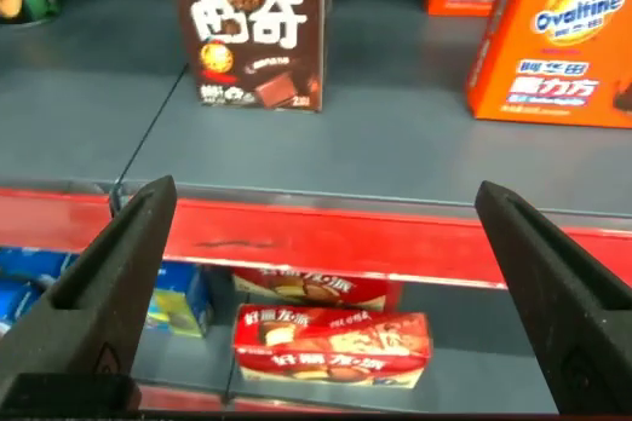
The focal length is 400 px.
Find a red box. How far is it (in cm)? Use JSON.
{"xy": [333, 342], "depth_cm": 47.2}
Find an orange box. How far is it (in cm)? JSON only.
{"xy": [581, 52], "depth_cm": 22.8}
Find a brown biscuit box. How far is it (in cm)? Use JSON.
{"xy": [254, 40], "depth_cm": 26.1}
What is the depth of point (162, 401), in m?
0.54
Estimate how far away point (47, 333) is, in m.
0.07
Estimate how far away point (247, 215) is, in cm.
22.6
